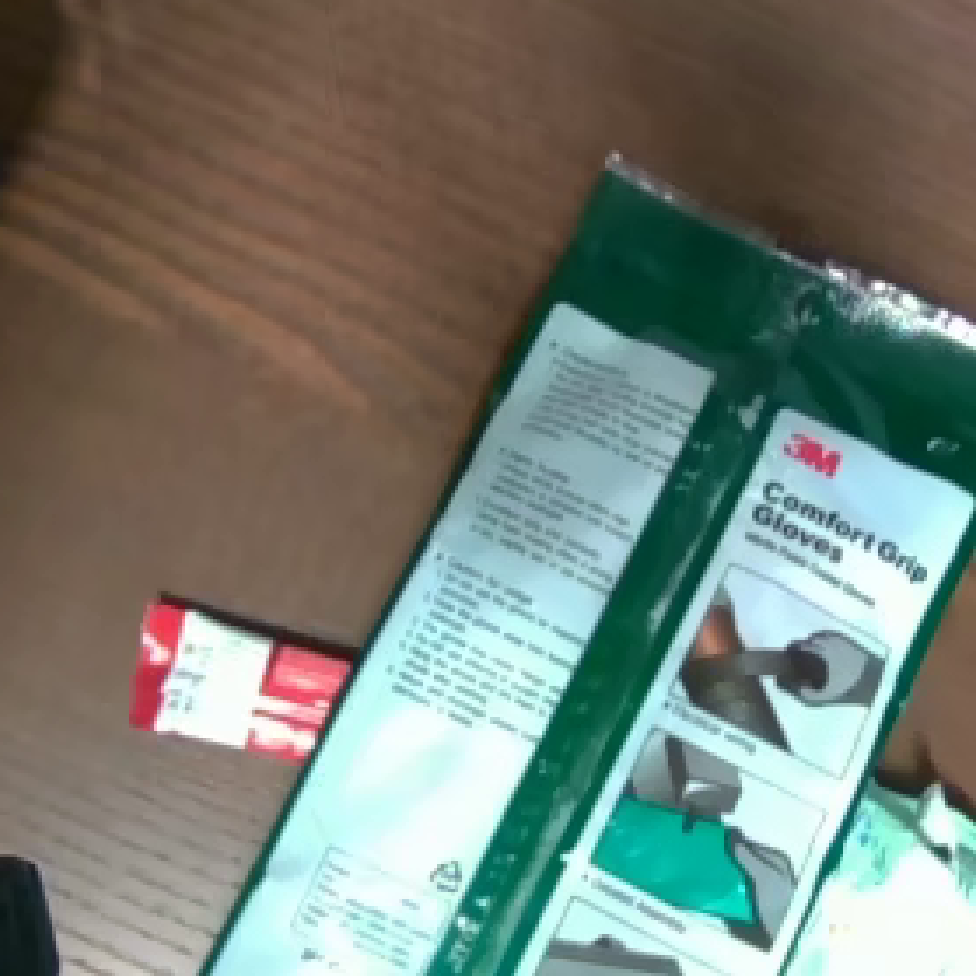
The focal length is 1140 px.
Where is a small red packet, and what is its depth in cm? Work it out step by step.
Position in the image: (243, 683)
Endpoints: (217, 741), (253, 628)
Span in pixels = sqrt((253 - 217)**2 + (741 - 628)**2) = 119 px
True span ~ 3.2 cm
Distance from the camera = focal length * true span / span in pixels = 1140 * 3.2 / 119 = 30.7 cm
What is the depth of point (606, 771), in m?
0.292
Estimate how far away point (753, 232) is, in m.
0.346
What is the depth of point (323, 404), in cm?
32.3
